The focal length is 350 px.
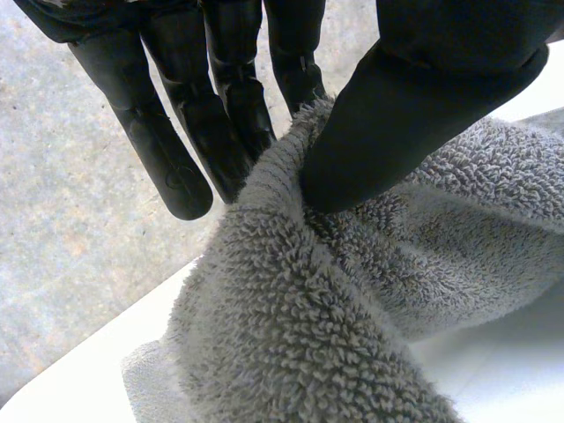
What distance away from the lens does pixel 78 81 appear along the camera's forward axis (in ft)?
1.848

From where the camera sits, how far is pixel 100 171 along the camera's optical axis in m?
0.595

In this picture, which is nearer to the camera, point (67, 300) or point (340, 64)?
point (67, 300)

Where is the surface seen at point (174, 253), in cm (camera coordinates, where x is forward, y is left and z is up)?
(66.8, 21.0, -7.5)

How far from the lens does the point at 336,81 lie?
77.3 cm

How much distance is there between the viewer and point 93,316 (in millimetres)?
619

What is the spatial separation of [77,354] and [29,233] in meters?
0.217

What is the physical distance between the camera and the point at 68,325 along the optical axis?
60.4 cm

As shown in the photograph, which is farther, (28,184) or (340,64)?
(340,64)

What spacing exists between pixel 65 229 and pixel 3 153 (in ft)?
0.477

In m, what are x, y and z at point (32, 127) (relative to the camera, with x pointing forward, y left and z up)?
(0.544, 0.398, 0.139)

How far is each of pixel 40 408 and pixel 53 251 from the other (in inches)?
9.30

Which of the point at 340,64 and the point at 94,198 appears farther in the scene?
the point at 340,64

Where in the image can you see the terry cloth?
(335, 300)

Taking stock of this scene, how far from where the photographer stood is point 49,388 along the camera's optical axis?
20.81 inches

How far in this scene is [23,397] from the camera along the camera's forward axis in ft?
1.810

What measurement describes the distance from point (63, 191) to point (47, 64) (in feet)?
0.661

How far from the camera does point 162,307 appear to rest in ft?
1.877
